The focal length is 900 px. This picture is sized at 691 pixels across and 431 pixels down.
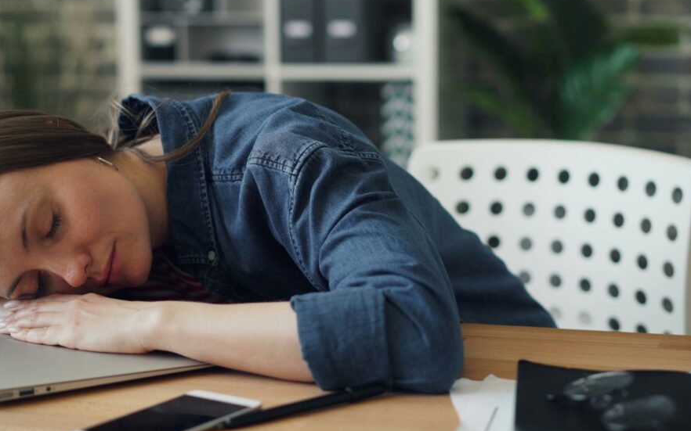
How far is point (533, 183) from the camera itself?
1.53 metres

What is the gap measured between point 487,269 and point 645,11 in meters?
1.79

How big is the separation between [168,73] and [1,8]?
964mm

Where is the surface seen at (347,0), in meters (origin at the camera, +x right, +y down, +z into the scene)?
(0.01, -0.62, 2.57)

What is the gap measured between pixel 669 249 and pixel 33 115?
93 cm

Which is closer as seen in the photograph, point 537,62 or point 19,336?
point 19,336

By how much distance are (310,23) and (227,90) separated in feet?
4.74

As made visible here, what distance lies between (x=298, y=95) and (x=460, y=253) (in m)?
1.63

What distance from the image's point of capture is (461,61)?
9.56 feet

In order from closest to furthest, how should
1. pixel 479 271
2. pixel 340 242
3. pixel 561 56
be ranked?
pixel 340 242
pixel 479 271
pixel 561 56

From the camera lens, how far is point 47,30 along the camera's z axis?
3297 millimetres

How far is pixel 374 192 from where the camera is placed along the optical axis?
0.96 meters

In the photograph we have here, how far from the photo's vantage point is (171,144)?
112 cm

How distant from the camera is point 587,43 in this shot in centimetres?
248

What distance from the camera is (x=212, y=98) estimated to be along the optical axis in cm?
120

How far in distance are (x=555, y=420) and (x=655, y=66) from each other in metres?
2.33

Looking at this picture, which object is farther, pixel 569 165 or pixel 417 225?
pixel 569 165

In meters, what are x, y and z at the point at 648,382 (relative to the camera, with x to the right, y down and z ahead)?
(0.26, 0.14, 0.76)

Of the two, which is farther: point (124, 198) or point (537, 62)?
point (537, 62)

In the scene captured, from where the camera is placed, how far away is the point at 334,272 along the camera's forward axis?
3.00 ft

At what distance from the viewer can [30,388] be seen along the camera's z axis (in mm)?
827

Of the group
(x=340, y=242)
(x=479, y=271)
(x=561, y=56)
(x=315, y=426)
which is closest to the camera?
(x=315, y=426)

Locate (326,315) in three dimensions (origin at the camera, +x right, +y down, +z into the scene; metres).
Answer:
(-0.02, 0.09, 0.85)
